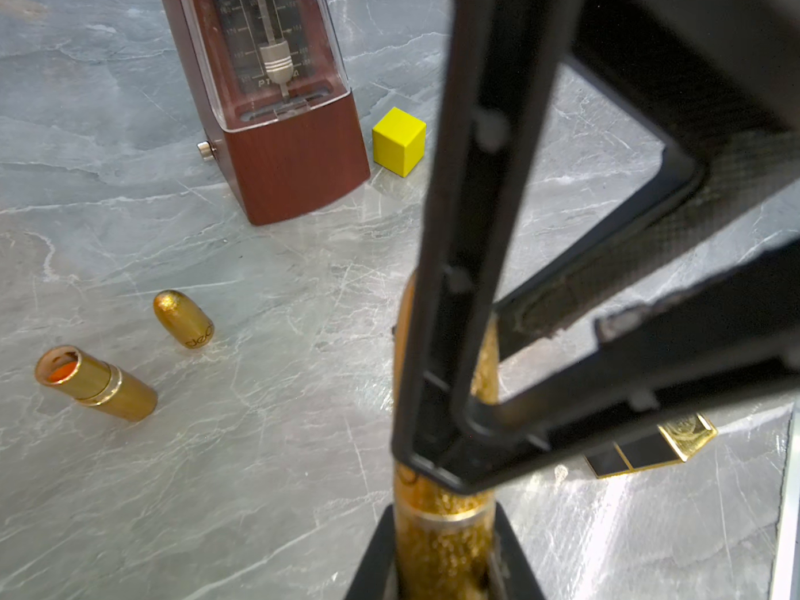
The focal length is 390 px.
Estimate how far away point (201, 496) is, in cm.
19.4
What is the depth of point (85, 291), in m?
0.231
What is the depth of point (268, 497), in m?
0.197
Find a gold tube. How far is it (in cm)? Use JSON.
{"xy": [102, 387], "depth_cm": 17.2}
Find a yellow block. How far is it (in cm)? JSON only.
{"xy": [401, 130], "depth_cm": 28.1}
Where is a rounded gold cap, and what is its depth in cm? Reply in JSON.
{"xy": [178, 313], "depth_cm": 20.0}
